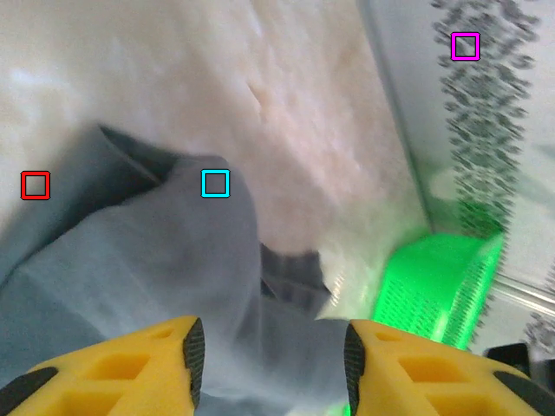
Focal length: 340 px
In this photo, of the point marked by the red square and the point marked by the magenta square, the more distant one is the point marked by the magenta square.
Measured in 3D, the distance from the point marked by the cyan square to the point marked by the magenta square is 9 inches.
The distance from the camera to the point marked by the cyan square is 7 inches.
